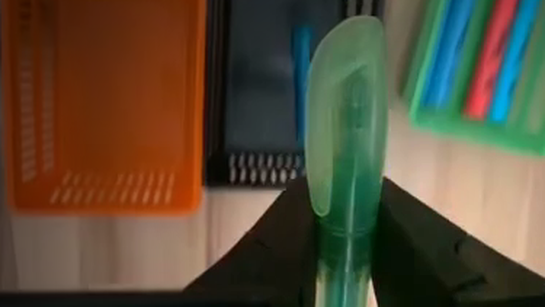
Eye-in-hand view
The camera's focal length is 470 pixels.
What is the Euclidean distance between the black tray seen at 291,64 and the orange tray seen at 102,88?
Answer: 13.6 cm
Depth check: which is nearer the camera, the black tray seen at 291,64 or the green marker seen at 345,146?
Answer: The green marker
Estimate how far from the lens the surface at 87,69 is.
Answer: 33.1 cm
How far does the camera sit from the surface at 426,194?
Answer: 38.6 cm
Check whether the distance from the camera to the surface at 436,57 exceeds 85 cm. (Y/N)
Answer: N
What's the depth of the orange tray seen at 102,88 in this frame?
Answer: 33.6 cm
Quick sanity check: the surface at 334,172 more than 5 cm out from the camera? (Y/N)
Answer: Y
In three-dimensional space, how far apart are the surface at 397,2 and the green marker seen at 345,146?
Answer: 30.1 cm
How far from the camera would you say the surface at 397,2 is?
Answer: 34.9 cm
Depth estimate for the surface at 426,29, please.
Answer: 33.6 cm
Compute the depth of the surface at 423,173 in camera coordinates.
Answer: 38.2 cm
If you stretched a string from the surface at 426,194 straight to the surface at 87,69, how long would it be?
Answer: 27.8 cm
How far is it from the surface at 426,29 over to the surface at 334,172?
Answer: 28.8 cm
